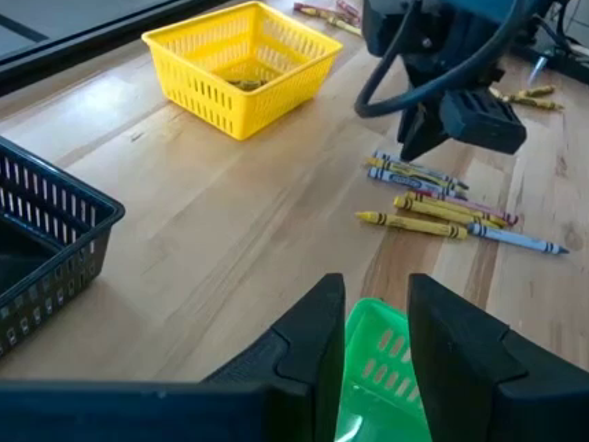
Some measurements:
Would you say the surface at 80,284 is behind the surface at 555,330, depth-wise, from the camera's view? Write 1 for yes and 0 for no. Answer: 0
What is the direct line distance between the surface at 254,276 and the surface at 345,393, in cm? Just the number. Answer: 9.4
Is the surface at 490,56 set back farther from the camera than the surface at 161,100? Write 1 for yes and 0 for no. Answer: 0
